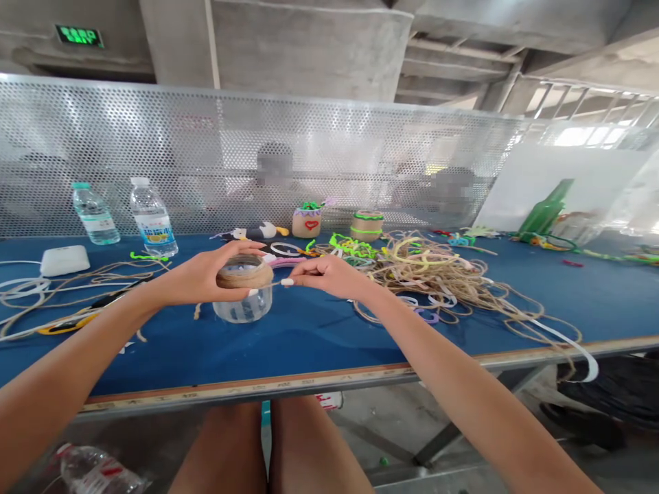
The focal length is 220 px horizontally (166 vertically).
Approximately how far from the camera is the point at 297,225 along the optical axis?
68.8 centimetres

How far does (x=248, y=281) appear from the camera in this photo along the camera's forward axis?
0.253 metres

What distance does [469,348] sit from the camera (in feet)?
1.023

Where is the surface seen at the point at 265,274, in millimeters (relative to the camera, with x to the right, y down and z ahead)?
(-85, 49, 275)

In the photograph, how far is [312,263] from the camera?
28.4 cm

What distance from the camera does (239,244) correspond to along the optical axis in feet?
0.834

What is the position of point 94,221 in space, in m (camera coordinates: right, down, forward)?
(-0.638, -0.092, 0.498)

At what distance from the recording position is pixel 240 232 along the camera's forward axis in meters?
0.640

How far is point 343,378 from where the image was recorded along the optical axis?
24.7 centimetres

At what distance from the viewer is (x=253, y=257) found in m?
0.304

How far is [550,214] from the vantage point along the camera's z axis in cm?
86.0

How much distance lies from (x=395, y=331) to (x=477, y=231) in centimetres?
89.4

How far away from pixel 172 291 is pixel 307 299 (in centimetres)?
21.4

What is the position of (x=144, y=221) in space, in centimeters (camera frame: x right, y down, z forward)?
(-40.6, -7.5, 42.1)

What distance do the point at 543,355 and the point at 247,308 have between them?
0.403 metres

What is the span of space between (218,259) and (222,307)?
0.331 feet
